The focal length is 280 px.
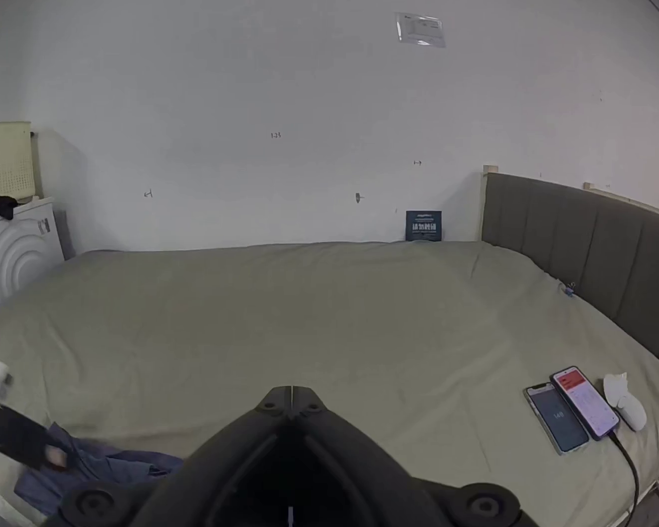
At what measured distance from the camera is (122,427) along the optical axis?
293 mm

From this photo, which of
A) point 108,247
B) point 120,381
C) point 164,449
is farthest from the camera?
point 108,247

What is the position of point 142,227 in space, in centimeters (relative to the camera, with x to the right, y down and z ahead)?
(-90.2, -18.1, 116.8)

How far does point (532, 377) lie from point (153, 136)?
1.529 metres

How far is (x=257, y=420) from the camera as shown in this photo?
0.080 metres

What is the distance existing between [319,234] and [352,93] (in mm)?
627

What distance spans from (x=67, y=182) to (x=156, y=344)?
134.0 centimetres

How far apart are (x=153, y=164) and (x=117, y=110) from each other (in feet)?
1.188

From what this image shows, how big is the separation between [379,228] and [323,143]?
439 millimetres

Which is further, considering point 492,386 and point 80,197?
point 80,197

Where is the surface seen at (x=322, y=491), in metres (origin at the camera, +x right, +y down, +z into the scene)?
(0.000, 0.072, 0.071)

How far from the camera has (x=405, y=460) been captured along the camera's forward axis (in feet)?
0.980

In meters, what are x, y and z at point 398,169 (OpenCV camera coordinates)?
(0.301, -0.402, 1.164)

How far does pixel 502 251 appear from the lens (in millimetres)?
949

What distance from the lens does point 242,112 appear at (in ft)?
3.408

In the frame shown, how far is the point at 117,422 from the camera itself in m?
0.297

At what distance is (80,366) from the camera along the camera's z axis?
0.384 m

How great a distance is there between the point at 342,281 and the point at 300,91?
0.809m

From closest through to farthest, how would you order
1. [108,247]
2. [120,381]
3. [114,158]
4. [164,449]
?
1. [164,449]
2. [120,381]
3. [114,158]
4. [108,247]

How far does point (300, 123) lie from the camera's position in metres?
1.075

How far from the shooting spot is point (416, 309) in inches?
25.14

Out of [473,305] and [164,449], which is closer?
[164,449]
